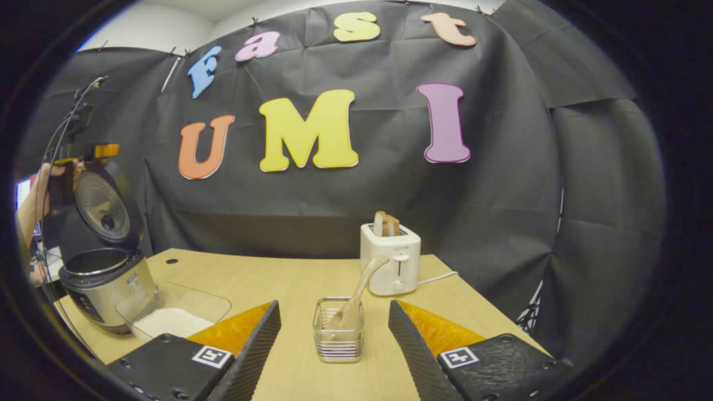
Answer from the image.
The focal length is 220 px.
### Which is closer to the camera if you compare the chopstick holder @ (340, 331) and the surface at (286, 91)?
the chopstick holder @ (340, 331)

### Say whether the surface at (475, 189) is located less than 100 cm from the camera that shot this. Return a boolean.
true

### Please verify whether the lens is less than 90 cm from the surface at (383, 311). Return a boolean.
true

### Along the viewing direction, how far away is the surface at (203, 174)?
about 78.4 cm

